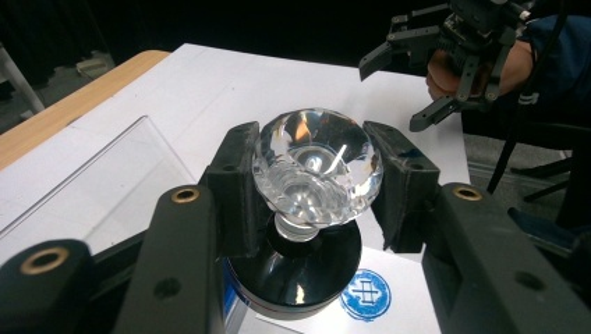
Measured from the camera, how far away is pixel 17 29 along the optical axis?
1.438 metres

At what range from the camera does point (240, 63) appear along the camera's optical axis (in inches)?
20.70

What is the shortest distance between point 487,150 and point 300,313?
1543mm

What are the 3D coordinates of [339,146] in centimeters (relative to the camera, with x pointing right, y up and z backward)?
(1.5, 0.7, -9.9)

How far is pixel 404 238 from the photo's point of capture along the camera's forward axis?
0.087m

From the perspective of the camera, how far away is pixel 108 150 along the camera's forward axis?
8.77 inches

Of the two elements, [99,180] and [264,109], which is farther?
[264,109]

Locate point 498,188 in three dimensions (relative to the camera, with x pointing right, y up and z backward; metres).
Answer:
(0.838, -0.090, -1.232)

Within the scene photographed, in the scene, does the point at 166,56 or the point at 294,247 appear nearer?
the point at 294,247

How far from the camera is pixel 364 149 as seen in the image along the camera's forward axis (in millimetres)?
98

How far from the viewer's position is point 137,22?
1081 mm

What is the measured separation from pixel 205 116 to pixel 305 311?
13.70 inches

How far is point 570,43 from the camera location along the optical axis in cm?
31.0

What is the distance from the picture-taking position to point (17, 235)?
0.174 m

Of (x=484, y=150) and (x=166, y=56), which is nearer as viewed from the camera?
(x=166, y=56)

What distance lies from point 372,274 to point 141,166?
0.699 feet

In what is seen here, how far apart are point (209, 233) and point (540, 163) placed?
5.528 ft
